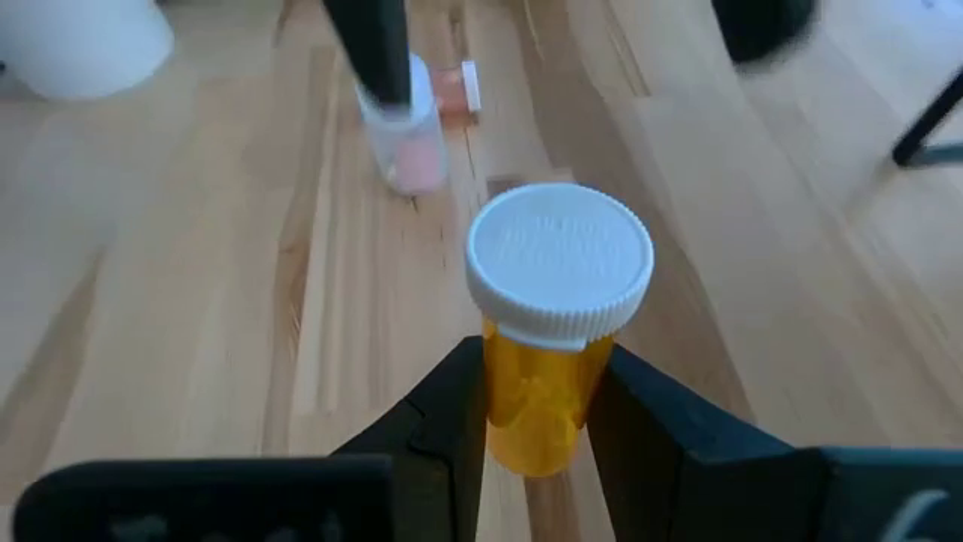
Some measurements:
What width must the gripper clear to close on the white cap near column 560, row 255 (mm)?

Approximately 26 mm.

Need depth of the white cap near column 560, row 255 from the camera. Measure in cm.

Looks like 7.0 cm.

